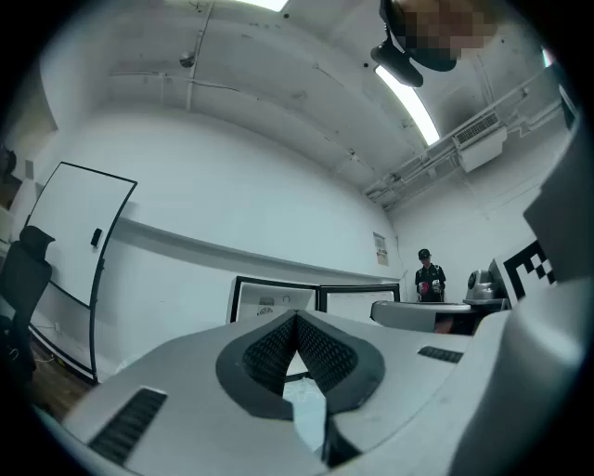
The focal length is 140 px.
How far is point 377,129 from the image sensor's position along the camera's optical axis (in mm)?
1506

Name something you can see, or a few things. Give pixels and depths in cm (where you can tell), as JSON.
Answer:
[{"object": "person", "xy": [428, 276]}, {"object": "fridge", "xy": [274, 300], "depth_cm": 75.3}]

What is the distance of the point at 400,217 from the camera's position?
2.473 m

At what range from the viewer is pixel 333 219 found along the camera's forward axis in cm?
166.3

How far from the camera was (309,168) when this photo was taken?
1.808 metres

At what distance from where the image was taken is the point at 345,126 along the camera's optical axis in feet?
5.128

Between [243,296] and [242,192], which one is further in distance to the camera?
[242,192]

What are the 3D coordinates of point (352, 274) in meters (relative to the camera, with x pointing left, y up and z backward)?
(-0.648, -0.437, -1.562)

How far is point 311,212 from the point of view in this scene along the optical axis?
151.5 centimetres

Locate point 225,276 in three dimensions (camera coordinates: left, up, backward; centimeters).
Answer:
(55.8, -30.5, -100.9)

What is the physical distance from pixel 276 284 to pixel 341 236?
1221 millimetres

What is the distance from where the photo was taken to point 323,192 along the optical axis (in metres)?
1.755

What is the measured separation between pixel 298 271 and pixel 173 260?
1074mm

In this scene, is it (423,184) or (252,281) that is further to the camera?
(423,184)

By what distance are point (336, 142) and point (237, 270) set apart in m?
1.867

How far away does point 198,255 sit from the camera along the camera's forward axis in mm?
956

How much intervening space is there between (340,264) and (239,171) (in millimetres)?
1405

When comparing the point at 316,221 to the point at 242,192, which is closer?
the point at 242,192
